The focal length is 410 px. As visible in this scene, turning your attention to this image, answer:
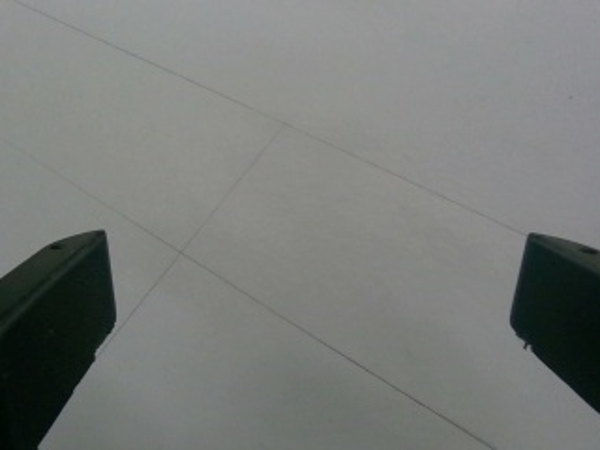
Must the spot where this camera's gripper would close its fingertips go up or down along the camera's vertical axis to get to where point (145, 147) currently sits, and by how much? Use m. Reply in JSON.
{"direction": "up", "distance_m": 0.050}

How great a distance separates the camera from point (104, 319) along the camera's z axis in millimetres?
85

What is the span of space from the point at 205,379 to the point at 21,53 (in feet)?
0.82

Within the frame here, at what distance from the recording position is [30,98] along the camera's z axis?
9.51 inches

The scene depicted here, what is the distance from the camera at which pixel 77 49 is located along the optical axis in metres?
0.26

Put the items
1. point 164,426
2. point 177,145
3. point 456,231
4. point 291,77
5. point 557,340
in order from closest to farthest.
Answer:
1. point 557,340
2. point 164,426
3. point 456,231
4. point 177,145
5. point 291,77

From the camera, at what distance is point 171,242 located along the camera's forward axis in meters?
0.20

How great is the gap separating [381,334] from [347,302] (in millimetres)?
19

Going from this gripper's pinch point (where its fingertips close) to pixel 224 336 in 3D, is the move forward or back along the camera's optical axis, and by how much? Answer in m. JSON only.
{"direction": "forward", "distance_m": 0.064}

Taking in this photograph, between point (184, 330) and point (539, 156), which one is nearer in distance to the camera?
point (184, 330)

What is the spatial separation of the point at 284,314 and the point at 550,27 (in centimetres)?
24.6

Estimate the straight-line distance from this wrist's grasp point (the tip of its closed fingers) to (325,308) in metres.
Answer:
0.08

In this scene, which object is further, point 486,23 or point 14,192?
point 486,23

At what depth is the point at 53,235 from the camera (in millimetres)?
199

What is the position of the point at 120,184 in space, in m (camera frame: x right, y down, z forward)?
(-0.096, -0.022, 0.212)

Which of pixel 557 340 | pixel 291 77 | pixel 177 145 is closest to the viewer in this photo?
pixel 557 340

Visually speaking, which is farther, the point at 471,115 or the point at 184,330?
the point at 471,115

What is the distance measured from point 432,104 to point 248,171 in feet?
0.37

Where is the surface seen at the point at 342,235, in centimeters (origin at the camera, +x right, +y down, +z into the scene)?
(2.0, 0.5, 19.9)

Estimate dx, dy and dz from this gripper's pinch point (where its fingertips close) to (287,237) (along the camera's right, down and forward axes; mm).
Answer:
(-7, -1, 86)

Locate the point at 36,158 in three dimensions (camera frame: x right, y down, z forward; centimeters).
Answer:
(-14.9, -3.8, 22.0)

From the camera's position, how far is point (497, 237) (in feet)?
0.65

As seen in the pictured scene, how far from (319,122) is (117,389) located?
167 mm

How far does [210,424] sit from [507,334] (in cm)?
12.9

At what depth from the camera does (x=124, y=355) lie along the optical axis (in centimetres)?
17.2

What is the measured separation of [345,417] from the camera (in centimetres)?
16.3

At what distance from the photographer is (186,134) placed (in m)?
0.23
